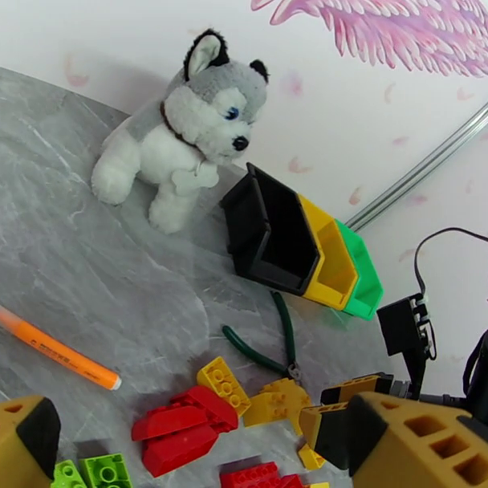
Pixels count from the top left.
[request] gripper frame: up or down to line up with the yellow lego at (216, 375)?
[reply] In the gripper's frame, pointing straight at the yellow lego at (216, 375) requires the gripper to move down.
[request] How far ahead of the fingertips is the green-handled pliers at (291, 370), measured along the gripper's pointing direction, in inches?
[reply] The approach depth from the fingertips to the green-handled pliers at (291, 370) is about 9.3 in.
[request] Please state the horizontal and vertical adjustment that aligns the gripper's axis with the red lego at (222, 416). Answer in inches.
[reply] In the gripper's own frame, pointing the fingers straight at the red lego at (222, 416) calls for a shift of 0.6 in right and 7.0 in down.
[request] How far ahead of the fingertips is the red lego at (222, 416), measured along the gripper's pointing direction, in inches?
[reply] The approach depth from the fingertips to the red lego at (222, 416) is about 4.8 in.
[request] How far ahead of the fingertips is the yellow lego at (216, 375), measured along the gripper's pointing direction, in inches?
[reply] The approach depth from the fingertips to the yellow lego at (216, 375) is about 6.9 in.
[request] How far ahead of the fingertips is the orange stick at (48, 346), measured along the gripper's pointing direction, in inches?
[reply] The approach depth from the fingertips to the orange stick at (48, 346) is about 4.8 in.
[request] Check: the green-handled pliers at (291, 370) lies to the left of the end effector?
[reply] nope
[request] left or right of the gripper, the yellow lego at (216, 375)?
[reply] With respect to the fingers, the yellow lego at (216, 375) is located on the right.
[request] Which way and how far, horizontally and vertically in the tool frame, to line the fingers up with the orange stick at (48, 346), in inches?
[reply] In the gripper's own frame, pointing the fingers straight at the orange stick at (48, 346) calls for a shift of 5.0 in left and 3.7 in down.
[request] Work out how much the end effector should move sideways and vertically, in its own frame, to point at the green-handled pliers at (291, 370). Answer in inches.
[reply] To center the green-handled pliers at (291, 370) on the tool axis, the gripper moves 4.5 in right and 9.6 in down.
